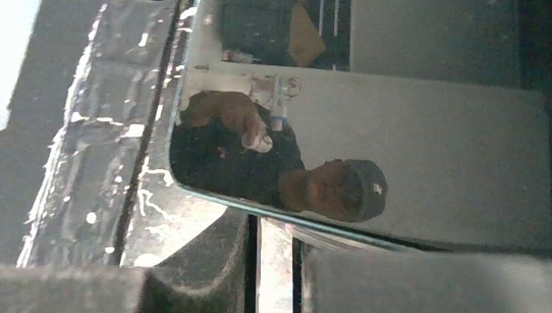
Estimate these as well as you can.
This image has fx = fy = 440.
the phone seen at (382, 124) distance from viewpoint = 7cm
distance camera to pixel (75, 138) = 36cm
deeper of pixel (123, 159) and pixel (275, 165) = pixel (123, 159)
dist the phone seen at (382, 124) to pixel (48, 294) = 5cm
viewer distance to pixel (373, 83) = 7cm
pixel (48, 294) vs pixel (175, 237) closest = pixel (48, 294)
range to pixel (188, 131) = 10cm
